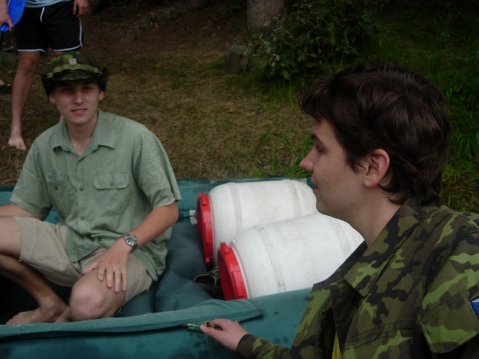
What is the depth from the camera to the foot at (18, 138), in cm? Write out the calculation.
Opposite edges: (17, 126), (17, 149)
True span parallel to the image plane ≈ 15.0 cm
Span in pixels = 149 - 126 = 23 px
Focal length ≈ 570 px
Distance = focal length · true span / span in pixels = 570 · 15.0 / 23 = 371.7 cm
